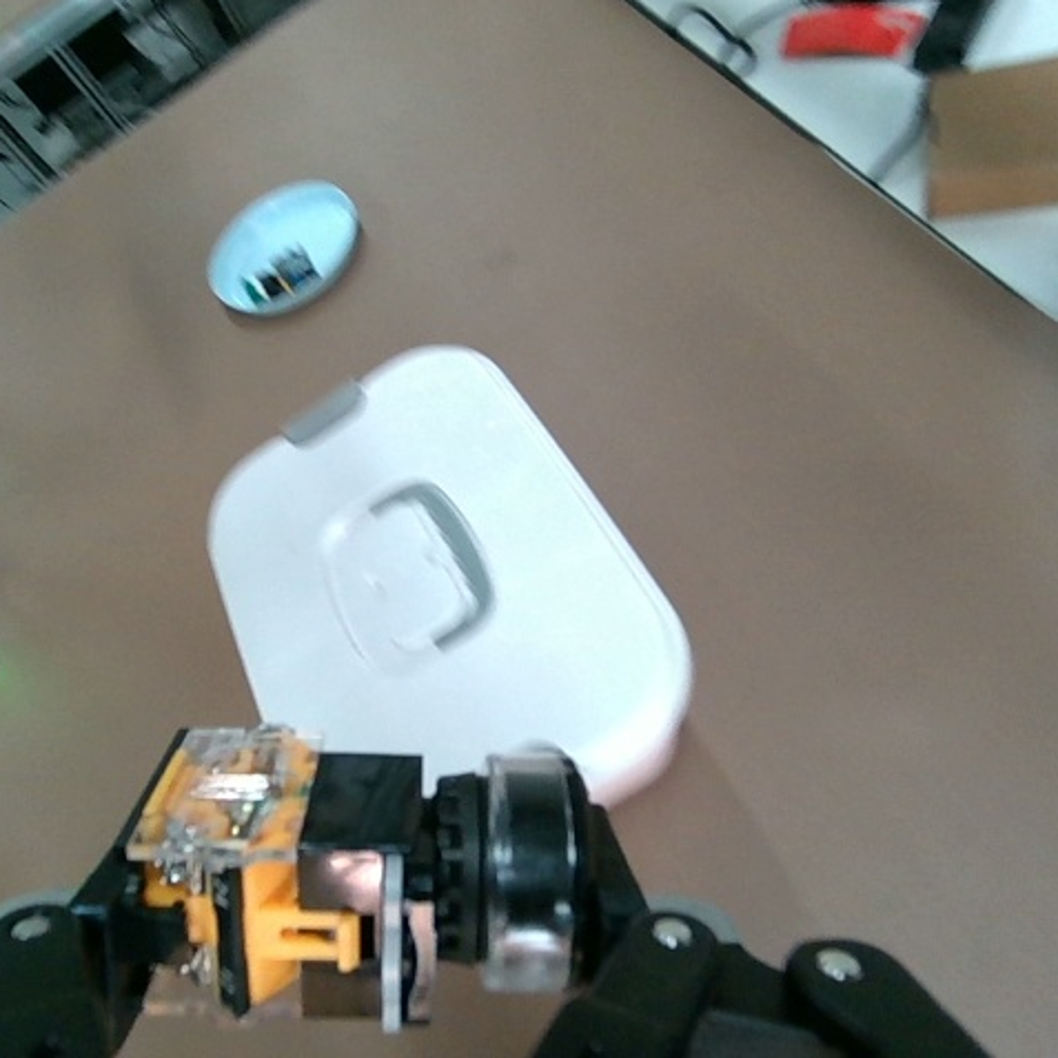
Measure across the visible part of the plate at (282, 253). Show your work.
Actual size ≈ 18.4 cm
Opposite edges: (230, 306), (342, 193)
Size in pixels = √((342 - 230)² + (306 - 193)²) = 159 px
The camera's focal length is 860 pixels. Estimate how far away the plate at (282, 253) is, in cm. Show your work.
Distance = focal length · actual size / size in pixels = 860 · 18.4 / 159 = 99.5 cm
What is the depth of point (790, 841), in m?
0.520
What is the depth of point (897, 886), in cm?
48.9
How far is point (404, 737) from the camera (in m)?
0.479
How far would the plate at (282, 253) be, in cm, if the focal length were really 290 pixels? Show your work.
Distance = focal length · actual size / size in pixels = 290 · 18.4 / 159 = 33.6 cm
